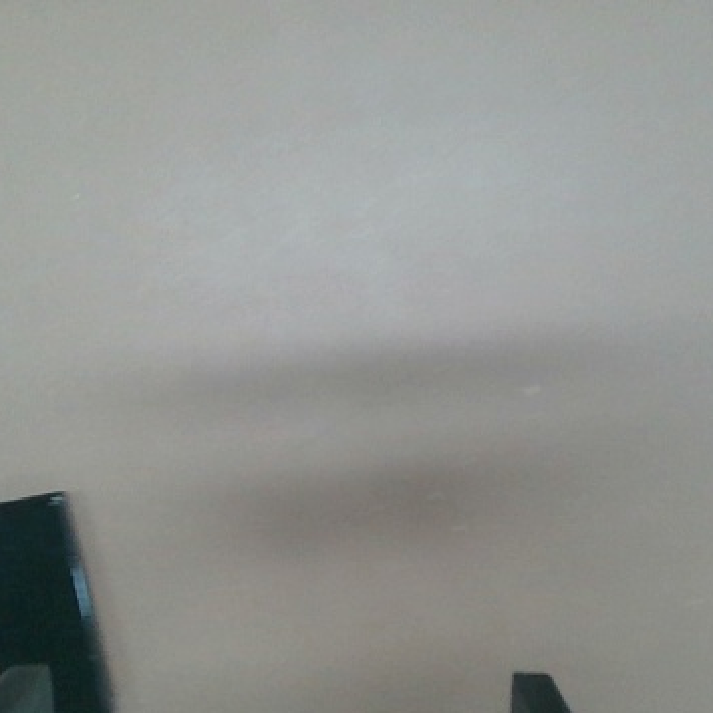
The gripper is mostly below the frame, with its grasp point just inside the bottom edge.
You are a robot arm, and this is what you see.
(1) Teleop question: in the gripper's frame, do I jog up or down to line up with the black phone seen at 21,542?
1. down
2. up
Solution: 1
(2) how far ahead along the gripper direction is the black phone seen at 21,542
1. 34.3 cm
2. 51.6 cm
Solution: 1
